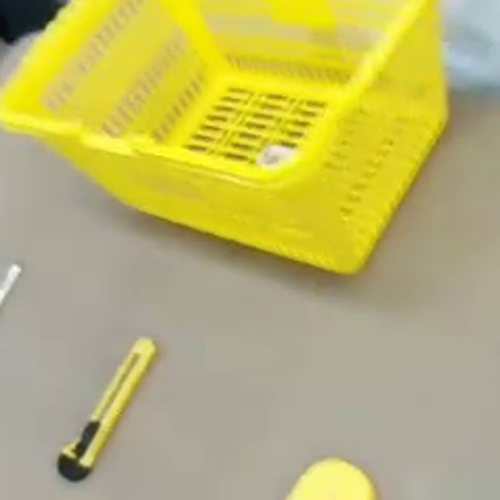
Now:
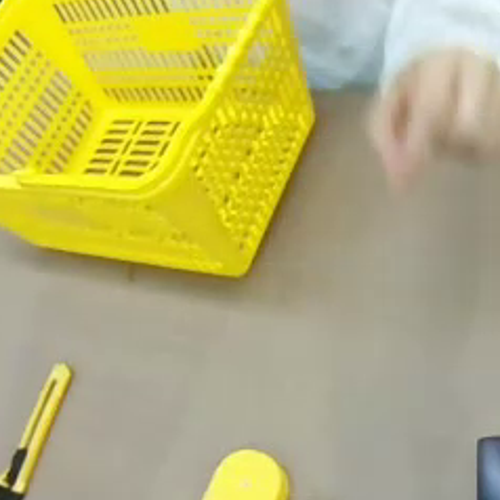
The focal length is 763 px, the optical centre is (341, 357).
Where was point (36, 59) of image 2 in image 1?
[157, 15]
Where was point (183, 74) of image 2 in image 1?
[314, 52]
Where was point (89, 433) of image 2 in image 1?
[169, 416]
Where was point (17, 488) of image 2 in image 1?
[85, 462]
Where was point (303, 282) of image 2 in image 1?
[416, 290]
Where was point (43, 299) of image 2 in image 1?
[133, 265]
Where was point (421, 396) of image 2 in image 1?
out of view
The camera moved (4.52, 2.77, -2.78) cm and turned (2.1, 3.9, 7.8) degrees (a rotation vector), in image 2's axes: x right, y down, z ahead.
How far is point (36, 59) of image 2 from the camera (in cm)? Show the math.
Match in image 1: (157, 15)
Lens distortion: too large to triangulate
Estimated depth: about 72.9 cm
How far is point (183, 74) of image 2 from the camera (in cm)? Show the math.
Match in image 1: (314, 52)
Lens distortion: too large to triangulate
Estimated depth: about 73.3 cm
